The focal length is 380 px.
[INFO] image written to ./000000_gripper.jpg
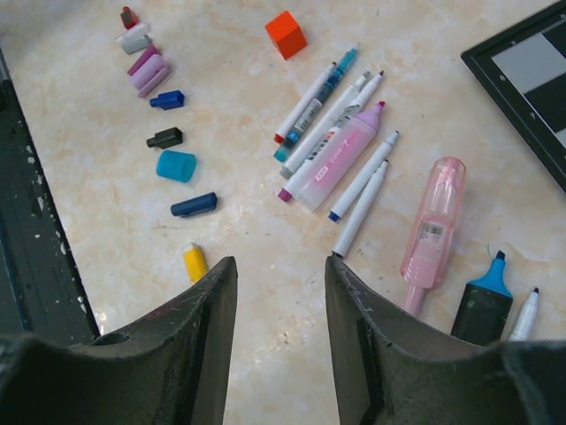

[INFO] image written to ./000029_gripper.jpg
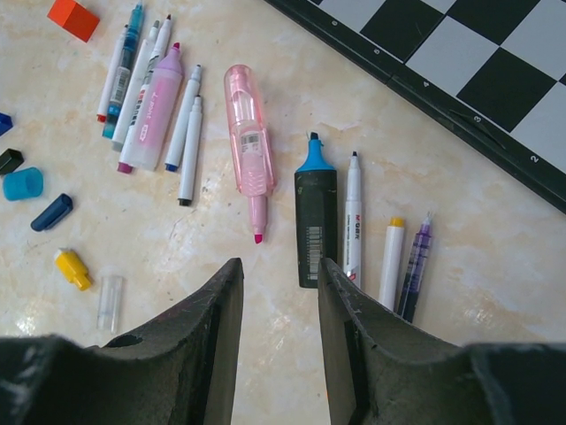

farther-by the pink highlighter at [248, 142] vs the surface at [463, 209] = 1.5 in
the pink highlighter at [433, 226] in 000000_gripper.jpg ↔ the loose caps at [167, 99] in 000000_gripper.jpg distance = 10.6 in
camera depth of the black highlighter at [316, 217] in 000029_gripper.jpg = 9.4 in
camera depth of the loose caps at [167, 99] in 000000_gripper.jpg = 14.6 in
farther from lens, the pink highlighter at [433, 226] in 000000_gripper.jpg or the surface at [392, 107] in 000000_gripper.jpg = The surface at [392, 107] in 000000_gripper.jpg
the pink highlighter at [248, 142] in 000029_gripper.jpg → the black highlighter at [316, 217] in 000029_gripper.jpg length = 2.8 in
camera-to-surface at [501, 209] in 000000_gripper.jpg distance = 10.1 in
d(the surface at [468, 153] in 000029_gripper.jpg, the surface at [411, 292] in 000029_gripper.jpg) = 3.6 in
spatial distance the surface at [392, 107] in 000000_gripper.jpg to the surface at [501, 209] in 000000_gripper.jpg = 4.4 in
